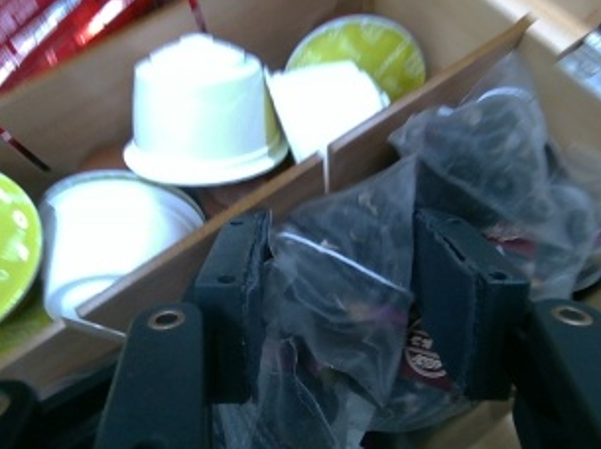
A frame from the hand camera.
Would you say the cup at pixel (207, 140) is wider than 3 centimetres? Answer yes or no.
Yes
